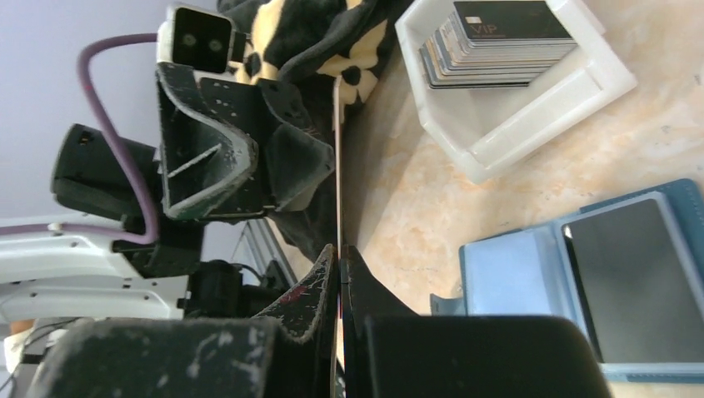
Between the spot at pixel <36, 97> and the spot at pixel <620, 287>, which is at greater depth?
The spot at pixel <36, 97>.

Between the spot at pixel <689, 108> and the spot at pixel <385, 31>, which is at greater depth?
The spot at pixel <385, 31>.

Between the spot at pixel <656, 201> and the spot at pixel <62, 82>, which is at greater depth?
The spot at pixel <62, 82>.

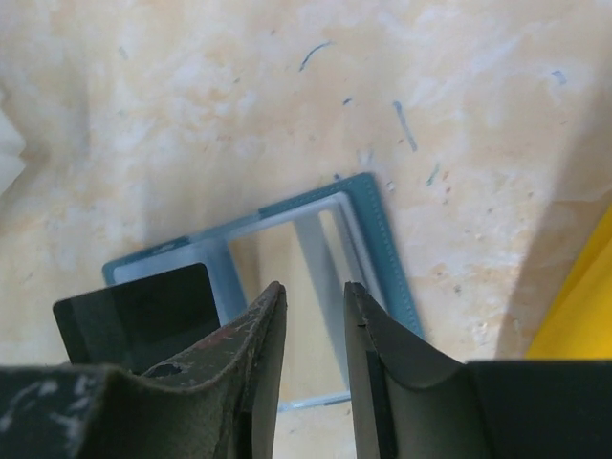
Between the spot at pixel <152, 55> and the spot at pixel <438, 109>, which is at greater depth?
The spot at pixel <152, 55>.

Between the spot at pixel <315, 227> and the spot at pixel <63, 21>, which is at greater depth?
The spot at pixel <63, 21>.

